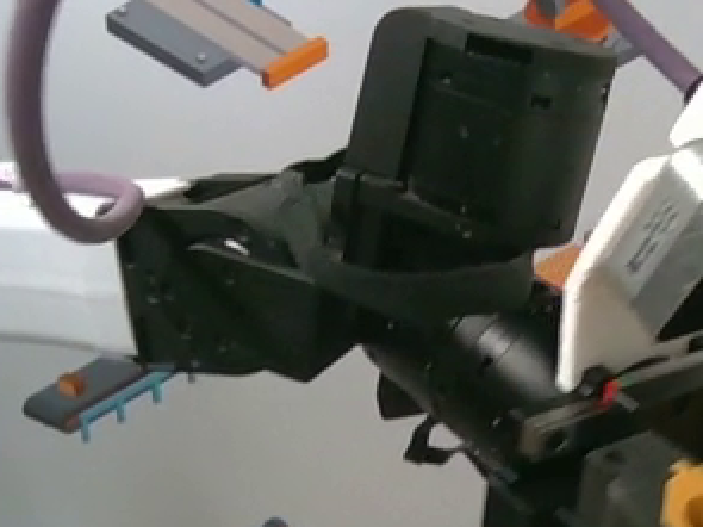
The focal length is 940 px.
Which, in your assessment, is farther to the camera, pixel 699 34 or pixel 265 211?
pixel 699 34

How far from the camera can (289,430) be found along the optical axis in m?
0.803

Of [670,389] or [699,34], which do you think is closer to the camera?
[670,389]

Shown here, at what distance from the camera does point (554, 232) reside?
276 millimetres

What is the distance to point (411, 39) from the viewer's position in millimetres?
273

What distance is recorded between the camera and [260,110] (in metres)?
0.727

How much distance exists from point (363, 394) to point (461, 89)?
55.5 centimetres

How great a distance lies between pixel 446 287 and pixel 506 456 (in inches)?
2.46

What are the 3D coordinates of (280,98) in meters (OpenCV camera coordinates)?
(-0.049, -0.119, 0.725)

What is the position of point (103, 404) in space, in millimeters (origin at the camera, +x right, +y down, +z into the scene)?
(-197, 115, 787)

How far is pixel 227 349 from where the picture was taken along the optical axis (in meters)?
0.311

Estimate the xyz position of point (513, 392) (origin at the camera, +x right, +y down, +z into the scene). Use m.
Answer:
(0.044, 0.035, 0.248)

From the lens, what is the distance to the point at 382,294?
0.282m

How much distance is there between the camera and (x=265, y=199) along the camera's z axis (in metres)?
0.318

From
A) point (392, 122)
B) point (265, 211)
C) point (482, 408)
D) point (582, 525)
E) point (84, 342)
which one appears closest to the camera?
point (582, 525)

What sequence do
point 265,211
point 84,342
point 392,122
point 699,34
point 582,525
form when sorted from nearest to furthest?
point 582,525, point 392,122, point 265,211, point 84,342, point 699,34

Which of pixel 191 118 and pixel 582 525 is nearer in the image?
pixel 582 525

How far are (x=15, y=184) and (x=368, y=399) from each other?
1.519ft

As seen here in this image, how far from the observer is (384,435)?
81.1cm

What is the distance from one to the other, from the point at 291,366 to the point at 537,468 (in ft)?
0.337

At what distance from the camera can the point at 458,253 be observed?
0.282 m

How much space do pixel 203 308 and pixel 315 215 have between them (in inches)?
1.84

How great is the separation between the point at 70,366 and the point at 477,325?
0.568 m
